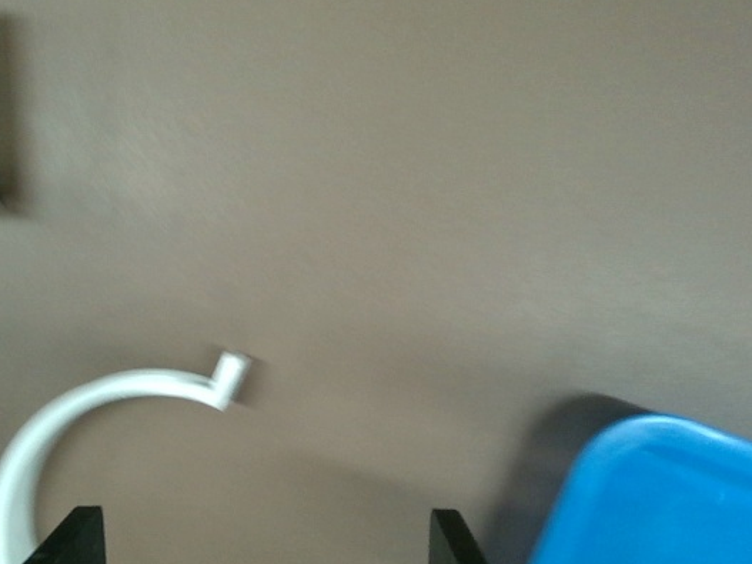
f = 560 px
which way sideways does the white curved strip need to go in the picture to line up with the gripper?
right

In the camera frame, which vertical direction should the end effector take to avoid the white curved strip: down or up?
up

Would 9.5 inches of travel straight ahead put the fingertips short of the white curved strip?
No.

